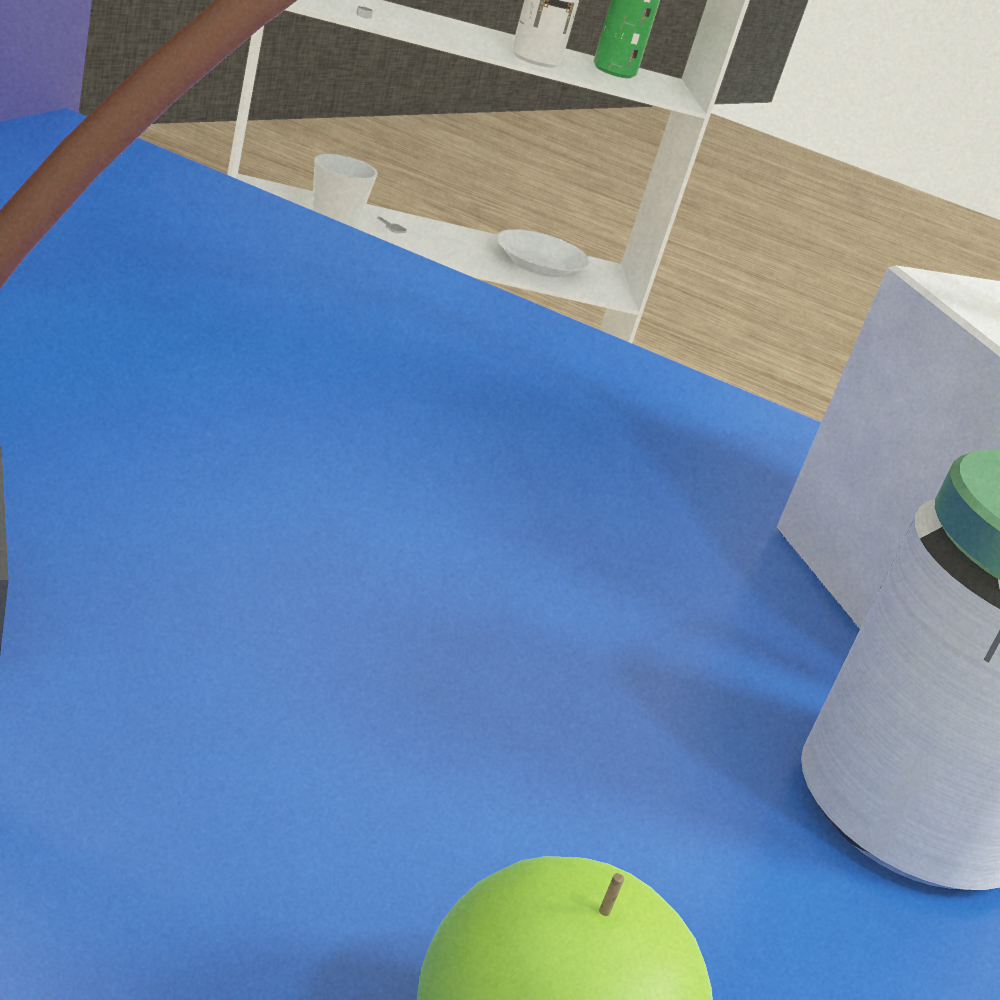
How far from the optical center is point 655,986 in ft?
0.942

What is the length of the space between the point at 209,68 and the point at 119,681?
6.90 inches

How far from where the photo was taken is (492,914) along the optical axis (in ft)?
0.973

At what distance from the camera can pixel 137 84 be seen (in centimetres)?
37.5

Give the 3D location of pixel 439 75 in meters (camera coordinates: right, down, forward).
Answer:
(-0.164, -1.153, 3.806)

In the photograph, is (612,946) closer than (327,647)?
Yes

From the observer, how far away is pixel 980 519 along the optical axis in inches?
15.07

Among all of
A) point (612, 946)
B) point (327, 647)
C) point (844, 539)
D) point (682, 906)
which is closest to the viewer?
point (612, 946)

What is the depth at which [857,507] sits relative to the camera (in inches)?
21.66

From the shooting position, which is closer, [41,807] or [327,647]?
[41,807]

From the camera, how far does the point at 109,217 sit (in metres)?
0.701

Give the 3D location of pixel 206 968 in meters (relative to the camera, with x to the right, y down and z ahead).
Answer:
(-0.069, 0.111, 0.330)

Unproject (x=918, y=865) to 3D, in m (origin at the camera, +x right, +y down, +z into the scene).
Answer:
(0.124, 0.109, 0.417)

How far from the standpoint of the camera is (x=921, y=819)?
410mm

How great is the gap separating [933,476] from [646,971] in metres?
0.278

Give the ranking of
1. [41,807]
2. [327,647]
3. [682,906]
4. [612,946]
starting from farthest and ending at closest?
1. [327,647]
2. [682,906]
3. [41,807]
4. [612,946]

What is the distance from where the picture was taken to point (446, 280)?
0.749 meters

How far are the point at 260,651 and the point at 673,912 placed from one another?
177 millimetres

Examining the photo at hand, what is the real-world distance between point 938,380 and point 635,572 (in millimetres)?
133

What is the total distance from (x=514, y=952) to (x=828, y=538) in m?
0.317

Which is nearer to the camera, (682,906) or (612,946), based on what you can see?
(612,946)

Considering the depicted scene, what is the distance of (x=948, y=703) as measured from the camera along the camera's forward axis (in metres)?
0.395

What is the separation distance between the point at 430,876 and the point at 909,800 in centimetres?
14.3
